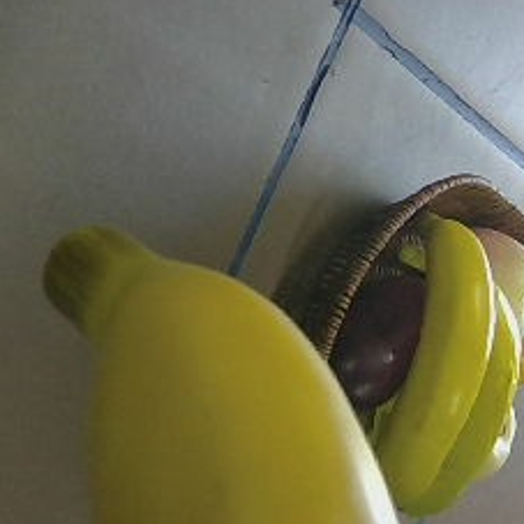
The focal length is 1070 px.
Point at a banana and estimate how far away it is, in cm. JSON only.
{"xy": [243, 518], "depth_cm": 15.1}
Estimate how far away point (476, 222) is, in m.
0.762
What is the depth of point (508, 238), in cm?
74.8
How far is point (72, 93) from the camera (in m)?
0.486
